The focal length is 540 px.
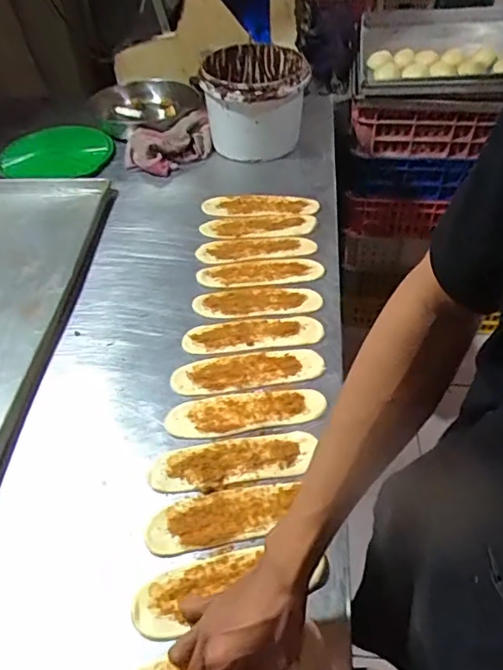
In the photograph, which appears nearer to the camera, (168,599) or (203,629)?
(203,629)

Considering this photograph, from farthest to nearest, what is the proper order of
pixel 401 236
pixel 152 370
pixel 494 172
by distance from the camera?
pixel 401 236 > pixel 152 370 > pixel 494 172

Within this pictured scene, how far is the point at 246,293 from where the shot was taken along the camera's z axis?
86.5 centimetres

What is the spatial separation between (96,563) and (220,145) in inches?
32.38

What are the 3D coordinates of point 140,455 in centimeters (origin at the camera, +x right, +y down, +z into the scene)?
(-13.8, 15.0, 67.3)

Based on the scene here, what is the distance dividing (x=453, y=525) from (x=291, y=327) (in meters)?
0.453

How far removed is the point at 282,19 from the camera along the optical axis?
4.452ft

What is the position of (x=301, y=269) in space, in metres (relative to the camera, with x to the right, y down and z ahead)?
(0.084, -0.112, 0.911)

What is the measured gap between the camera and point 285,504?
2.052 ft

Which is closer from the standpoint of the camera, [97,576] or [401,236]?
[97,576]

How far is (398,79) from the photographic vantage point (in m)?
1.328

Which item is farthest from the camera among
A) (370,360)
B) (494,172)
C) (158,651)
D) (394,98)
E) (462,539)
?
(394,98)

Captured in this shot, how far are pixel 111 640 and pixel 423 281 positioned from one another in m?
0.463

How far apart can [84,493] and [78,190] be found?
0.657m

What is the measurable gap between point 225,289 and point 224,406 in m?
0.231

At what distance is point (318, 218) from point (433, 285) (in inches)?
24.78

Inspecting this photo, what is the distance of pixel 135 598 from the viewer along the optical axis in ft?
1.863

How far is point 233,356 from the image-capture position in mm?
781

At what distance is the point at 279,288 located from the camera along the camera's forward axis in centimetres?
87.5

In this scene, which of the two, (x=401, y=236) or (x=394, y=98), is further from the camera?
(x=401, y=236)

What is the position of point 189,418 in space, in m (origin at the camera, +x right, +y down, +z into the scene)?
(-0.081, 0.110, 0.709)

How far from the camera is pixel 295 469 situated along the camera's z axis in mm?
654

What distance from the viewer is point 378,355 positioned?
439mm
